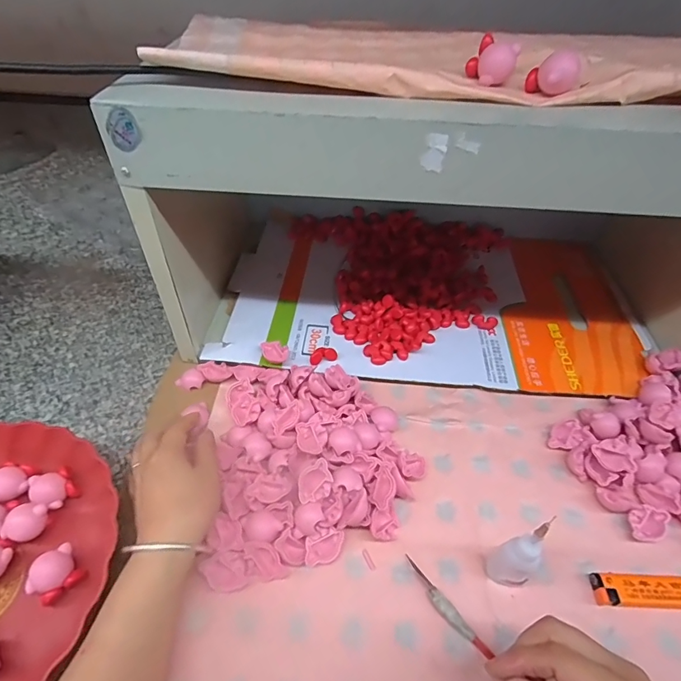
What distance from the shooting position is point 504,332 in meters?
0.52

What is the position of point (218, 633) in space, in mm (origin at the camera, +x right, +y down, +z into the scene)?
(-91, 218, 318)

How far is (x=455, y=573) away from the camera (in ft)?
1.16

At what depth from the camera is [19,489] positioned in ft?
1.23

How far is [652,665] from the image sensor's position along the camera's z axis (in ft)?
1.02

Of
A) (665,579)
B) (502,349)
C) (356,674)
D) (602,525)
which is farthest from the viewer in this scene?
(502,349)

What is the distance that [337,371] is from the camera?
1.531 feet

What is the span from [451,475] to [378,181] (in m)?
0.28

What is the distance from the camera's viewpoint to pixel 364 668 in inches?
12.13

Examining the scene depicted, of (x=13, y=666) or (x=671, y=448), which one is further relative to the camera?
(x=671, y=448)

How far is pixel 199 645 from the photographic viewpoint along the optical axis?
1.026 ft

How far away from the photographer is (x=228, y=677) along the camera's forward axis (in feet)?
0.99

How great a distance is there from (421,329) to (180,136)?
325 mm

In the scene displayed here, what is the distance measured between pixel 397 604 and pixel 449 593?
44mm

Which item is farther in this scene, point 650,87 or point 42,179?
point 42,179

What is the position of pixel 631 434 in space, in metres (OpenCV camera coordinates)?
(0.281, 0.090, 0.412)

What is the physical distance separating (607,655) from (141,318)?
1.813 feet

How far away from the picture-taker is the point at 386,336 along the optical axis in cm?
49.8

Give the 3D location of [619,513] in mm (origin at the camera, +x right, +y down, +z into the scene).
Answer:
(251, 156, 385)

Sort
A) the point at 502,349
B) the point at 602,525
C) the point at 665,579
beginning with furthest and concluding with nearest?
1. the point at 502,349
2. the point at 602,525
3. the point at 665,579

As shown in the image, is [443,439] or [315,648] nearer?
[315,648]

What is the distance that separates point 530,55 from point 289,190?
246 mm

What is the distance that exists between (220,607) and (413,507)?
0.18 m
